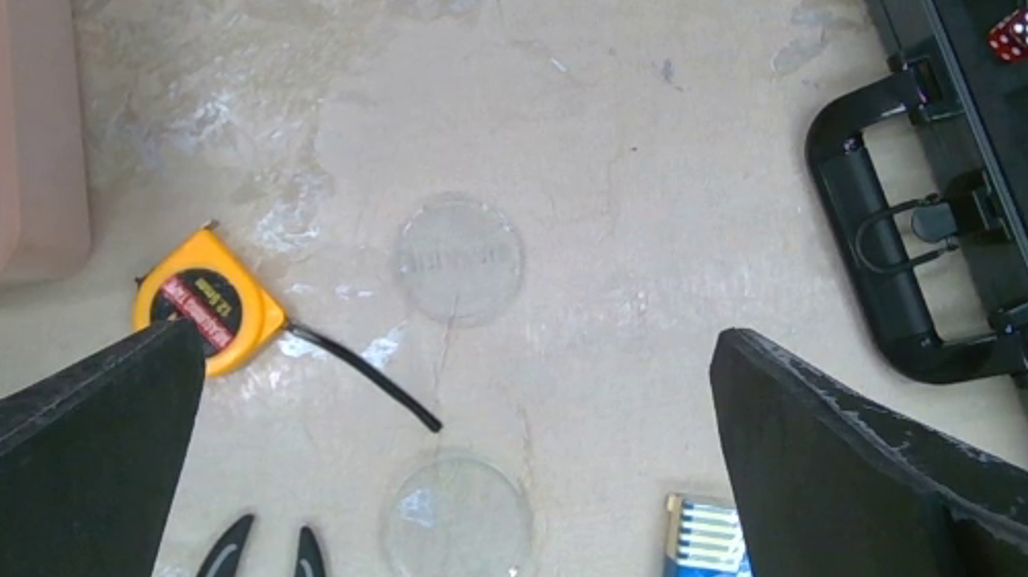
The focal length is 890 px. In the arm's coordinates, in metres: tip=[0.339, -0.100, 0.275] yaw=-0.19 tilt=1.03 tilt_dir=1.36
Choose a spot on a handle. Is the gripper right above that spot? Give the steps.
Handle: at (932, 360)
Spot straight below the gripper: (458, 358)
Gap right in the picture ≈ 0.212 m
Gap up in the picture ≈ -0.001 m
Picture right, in the arm's axes = (cos(yaw), sin(yaw)) = (cos(-0.19), sin(-0.19)) = (0.982, -0.189)
Picture up, in the arm's axes = (-sin(yaw), cos(yaw)) = (0.189, 0.982)
Move = gap right × picture right + gap up × picture up = 0.212 × (0.982, -0.189) + (-0.001) × (0.189, 0.982) = (0.208, -0.041) m
Target = tip + move = (0.339, -0.100) + (0.208, -0.041) = (0.547, -0.141) m
Distance to move = √(0.208² + (-0.041)²) = 0.212 m
Lined up (within 0.02 m)? 0.212 ≥ 0.02, so no
